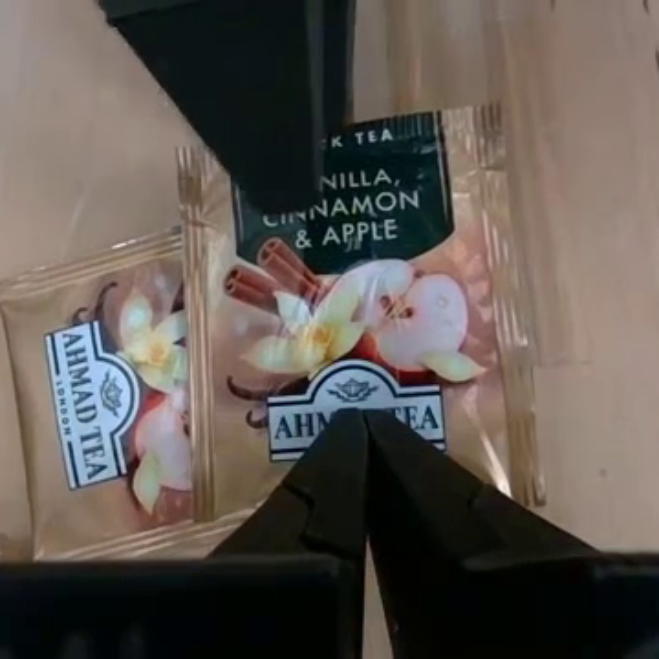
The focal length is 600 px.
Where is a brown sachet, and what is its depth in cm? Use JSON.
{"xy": [354, 293], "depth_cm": 10.5}
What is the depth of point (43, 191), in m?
0.128
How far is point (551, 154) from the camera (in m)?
0.111
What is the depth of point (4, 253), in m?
0.125
